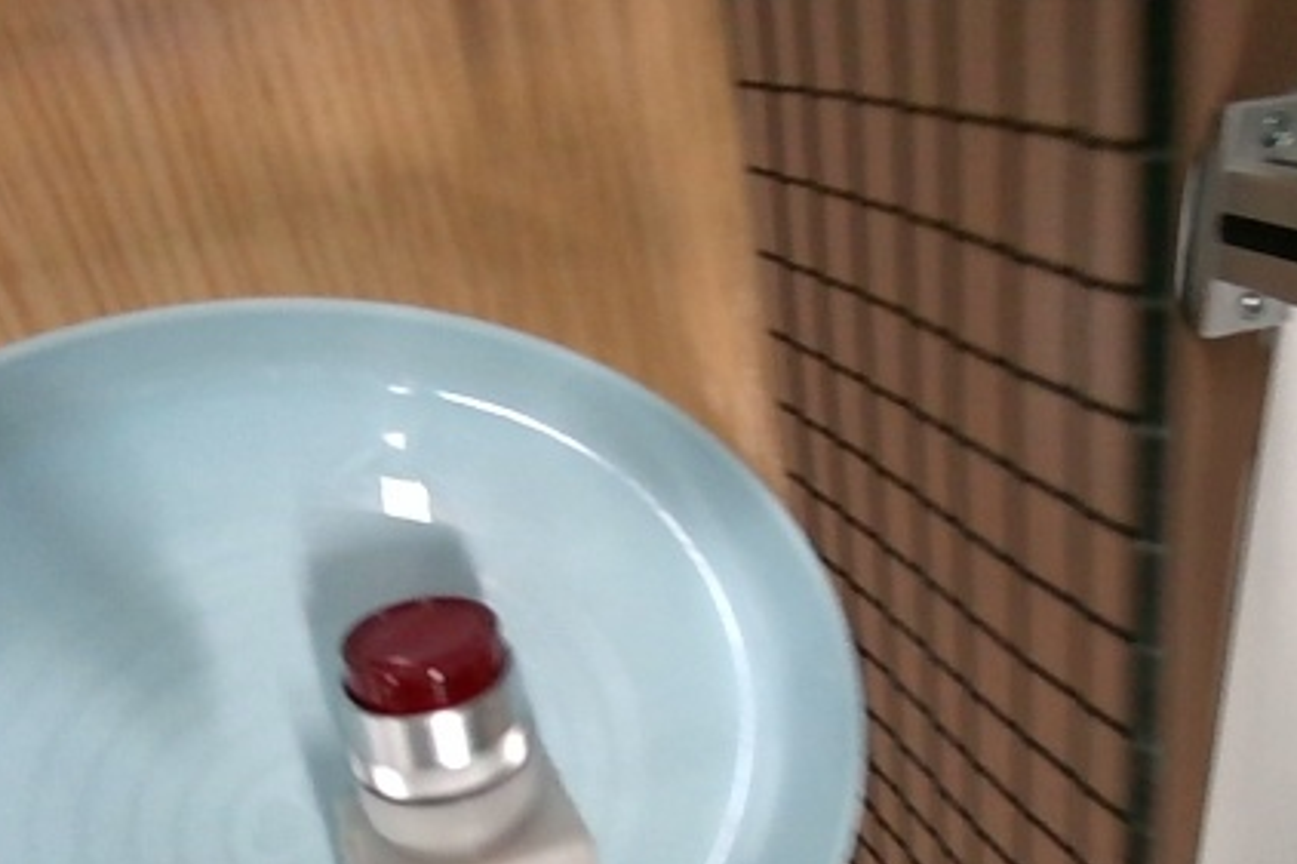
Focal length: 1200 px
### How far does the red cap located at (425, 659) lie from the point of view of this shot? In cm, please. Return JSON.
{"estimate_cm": 17.5}

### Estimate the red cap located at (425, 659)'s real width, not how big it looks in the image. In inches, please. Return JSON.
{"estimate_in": 0.9}

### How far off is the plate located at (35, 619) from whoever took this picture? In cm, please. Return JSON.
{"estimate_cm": 16.7}

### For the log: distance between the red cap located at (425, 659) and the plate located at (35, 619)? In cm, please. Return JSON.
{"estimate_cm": 5.4}

